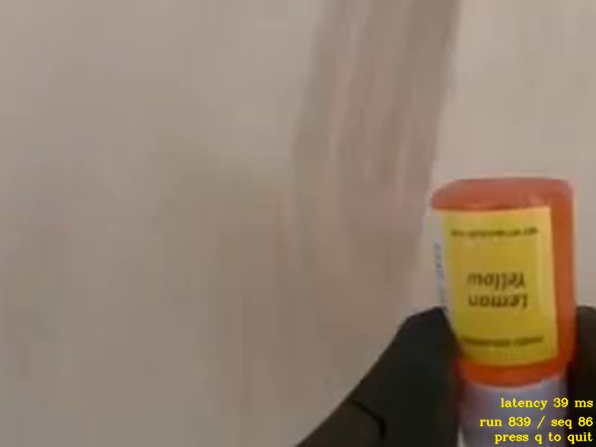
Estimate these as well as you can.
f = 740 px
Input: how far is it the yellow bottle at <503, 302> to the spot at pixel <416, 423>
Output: 2.4 centimeters
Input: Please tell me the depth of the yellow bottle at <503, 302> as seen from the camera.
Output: Its depth is about 8.6 centimeters.
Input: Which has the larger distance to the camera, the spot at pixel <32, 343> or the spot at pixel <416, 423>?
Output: the spot at pixel <32, 343>
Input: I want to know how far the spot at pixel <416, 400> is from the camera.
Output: Estimated at 7.3 centimeters.
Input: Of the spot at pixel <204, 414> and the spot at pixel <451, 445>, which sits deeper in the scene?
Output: I'd go with the spot at pixel <204, 414>.
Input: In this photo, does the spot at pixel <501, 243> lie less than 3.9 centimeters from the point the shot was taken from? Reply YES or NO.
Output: NO
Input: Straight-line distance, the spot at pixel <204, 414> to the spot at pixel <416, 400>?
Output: I'd say 8.3 centimeters.
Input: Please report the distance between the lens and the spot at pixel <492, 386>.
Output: I'd say 8.9 centimeters.
